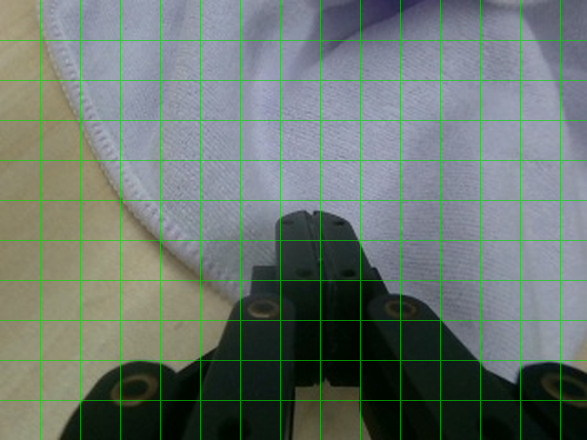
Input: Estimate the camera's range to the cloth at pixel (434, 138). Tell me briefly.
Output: It's about 13.1 centimetres away.
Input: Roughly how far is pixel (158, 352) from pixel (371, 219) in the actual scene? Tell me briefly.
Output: 6.8 centimetres or so.
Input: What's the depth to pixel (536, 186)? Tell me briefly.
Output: 13.2 centimetres, roughly.
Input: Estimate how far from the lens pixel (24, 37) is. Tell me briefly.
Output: Roughly 12.6 centimetres.
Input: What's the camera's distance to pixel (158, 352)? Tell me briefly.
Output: The depth is 10.0 centimetres.
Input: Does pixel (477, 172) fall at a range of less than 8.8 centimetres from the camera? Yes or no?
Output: no
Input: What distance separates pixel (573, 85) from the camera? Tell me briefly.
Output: 18.0 centimetres from the camera.
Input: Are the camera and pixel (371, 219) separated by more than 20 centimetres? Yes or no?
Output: no
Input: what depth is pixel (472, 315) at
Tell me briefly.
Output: Somewhere near 9.8 centimetres.
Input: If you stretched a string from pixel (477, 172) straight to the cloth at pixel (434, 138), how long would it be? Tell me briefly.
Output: About 2.1 centimetres.
